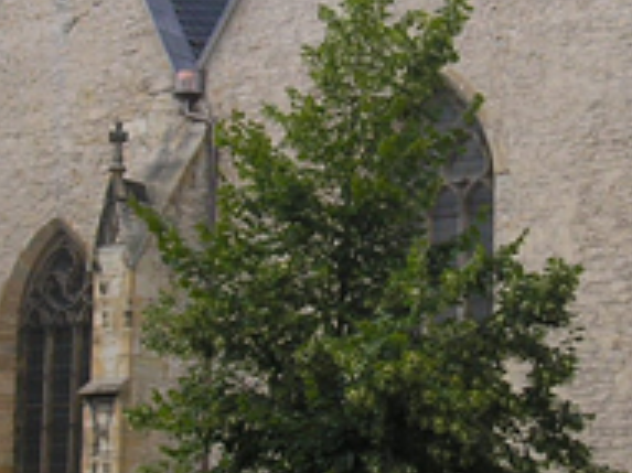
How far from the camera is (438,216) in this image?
23059mm

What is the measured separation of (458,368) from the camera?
13.3m

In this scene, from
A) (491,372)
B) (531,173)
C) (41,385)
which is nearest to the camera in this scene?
(491,372)

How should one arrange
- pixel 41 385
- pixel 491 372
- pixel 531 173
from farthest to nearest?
pixel 41 385
pixel 531 173
pixel 491 372

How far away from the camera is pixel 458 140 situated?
1488 centimetres

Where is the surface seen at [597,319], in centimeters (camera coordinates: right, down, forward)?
(283, 83, 2101)

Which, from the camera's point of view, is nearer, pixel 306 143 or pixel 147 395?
pixel 306 143

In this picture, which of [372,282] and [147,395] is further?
[147,395]

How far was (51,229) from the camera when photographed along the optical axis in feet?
86.0

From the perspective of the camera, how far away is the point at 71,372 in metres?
25.9

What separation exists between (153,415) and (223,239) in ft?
4.13

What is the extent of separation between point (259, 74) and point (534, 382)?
10.8 m

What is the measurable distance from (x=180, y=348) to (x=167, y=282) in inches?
351

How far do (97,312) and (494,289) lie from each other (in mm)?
8106

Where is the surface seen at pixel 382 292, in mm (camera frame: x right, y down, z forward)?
(442, 376, 13981)

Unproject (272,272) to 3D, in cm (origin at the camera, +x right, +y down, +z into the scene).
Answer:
(-28, 24, 1387)

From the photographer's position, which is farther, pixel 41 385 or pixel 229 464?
pixel 41 385

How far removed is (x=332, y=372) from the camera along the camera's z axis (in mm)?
13693

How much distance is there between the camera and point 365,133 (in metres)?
14.3

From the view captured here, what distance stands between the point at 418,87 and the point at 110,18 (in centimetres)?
1228

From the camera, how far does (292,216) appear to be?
14.1 meters

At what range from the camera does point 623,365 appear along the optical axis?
20797mm

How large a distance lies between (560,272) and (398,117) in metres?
1.56
